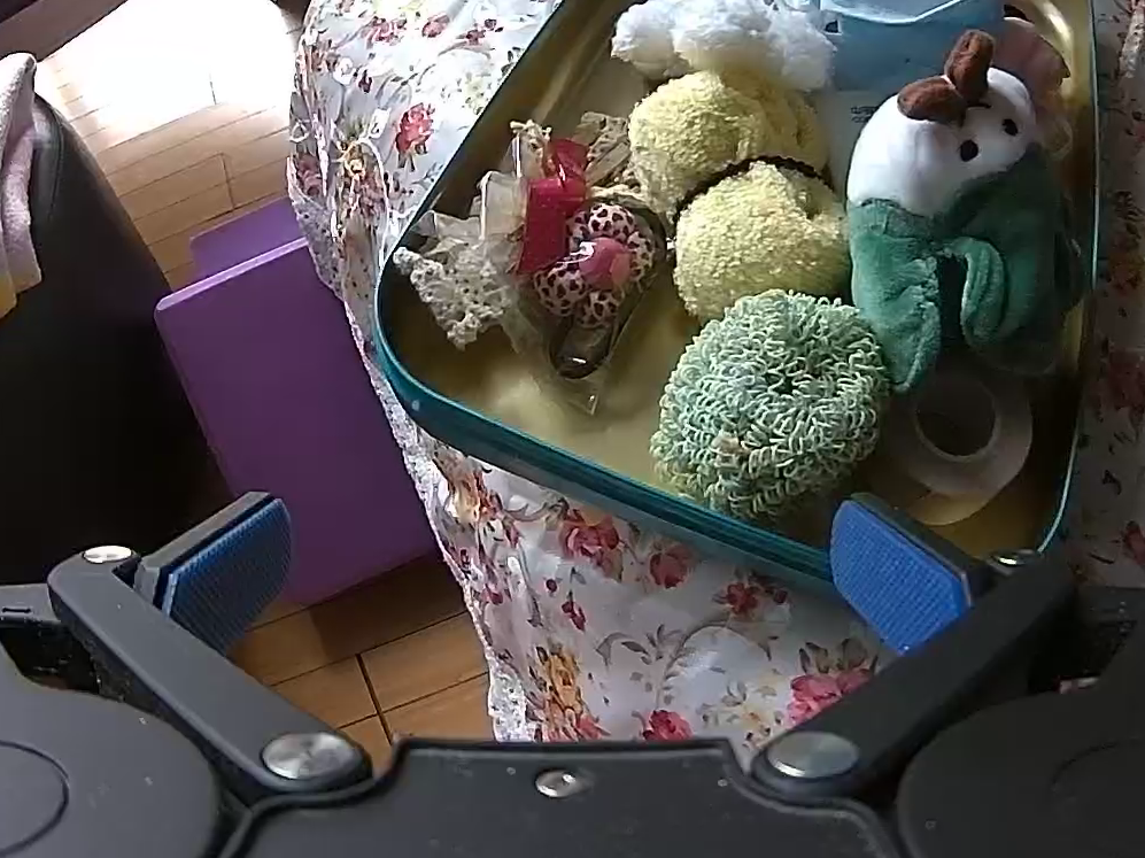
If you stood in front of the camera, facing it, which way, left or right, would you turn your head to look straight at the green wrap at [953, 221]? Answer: Left
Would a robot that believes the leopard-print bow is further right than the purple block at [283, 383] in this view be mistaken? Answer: No
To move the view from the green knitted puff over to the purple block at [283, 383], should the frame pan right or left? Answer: Left
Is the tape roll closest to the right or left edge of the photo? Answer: Right
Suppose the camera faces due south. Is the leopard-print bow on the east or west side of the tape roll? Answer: East
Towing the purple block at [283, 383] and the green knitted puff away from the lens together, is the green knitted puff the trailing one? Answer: Yes
